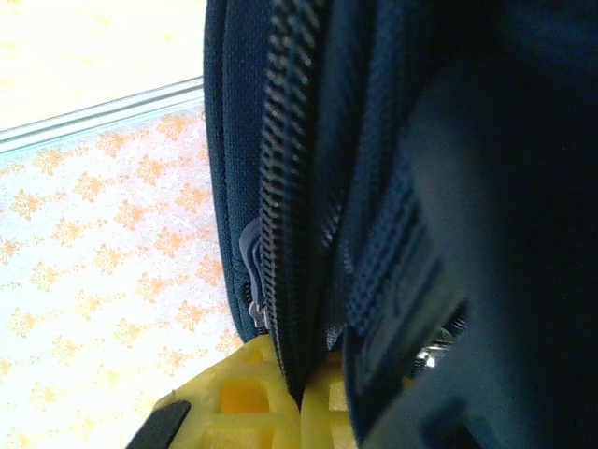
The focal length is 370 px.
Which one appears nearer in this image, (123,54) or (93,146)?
(123,54)

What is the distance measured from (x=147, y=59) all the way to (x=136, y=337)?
49.2 centimetres

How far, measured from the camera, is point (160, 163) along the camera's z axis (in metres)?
0.692

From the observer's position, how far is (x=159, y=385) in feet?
2.239

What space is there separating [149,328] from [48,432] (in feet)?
0.879

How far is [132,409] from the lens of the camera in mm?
681

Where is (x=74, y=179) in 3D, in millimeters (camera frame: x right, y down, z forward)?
(-434, -80, 687)

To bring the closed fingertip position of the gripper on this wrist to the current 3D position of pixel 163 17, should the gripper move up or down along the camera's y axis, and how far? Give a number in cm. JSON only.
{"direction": "up", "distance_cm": 31.3}

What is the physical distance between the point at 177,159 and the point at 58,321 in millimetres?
379

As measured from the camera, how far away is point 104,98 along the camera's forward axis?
2.148 ft

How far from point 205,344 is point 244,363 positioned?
66.4 cm

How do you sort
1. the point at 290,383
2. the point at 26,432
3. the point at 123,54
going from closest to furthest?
the point at 290,383 < the point at 123,54 < the point at 26,432

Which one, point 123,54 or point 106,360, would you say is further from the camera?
point 106,360

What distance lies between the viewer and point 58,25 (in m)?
0.455

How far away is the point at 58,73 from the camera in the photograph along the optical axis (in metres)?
0.548

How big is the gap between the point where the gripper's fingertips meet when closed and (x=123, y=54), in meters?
0.601

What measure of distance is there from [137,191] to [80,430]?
1.513ft

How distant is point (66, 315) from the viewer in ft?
2.237

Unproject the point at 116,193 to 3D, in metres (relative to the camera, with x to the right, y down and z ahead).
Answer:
(-0.354, -0.054, 0.689)

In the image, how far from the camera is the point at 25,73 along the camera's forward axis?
1.726 feet

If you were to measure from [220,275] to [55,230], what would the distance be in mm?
323

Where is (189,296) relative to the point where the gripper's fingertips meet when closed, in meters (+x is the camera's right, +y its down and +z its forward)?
(-0.215, 0.105, 0.594)

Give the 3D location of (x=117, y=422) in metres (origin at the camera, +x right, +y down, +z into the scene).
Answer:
(-0.349, 0.377, 0.680)

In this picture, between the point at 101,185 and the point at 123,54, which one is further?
the point at 101,185

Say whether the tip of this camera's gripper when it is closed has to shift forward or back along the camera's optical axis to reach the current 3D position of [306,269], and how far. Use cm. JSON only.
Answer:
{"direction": "back", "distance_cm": 2.4}

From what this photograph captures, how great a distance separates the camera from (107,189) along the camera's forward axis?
0.689 metres

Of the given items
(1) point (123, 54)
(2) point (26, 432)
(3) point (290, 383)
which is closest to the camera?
(3) point (290, 383)
